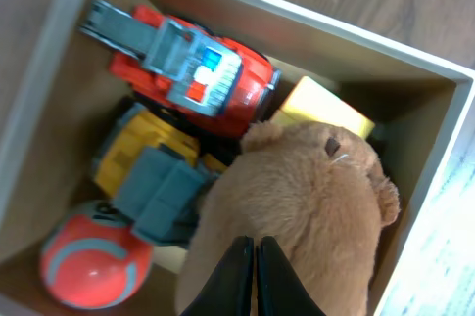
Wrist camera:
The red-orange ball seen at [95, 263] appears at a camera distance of 16.7 centimeters.
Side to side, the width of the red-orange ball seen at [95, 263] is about 5.2 centimeters.
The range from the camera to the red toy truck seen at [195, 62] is 16.3 centimeters.
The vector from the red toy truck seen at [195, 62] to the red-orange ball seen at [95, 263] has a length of 11.9 centimeters.
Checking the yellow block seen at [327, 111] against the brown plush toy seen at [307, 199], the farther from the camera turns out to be the yellow block.
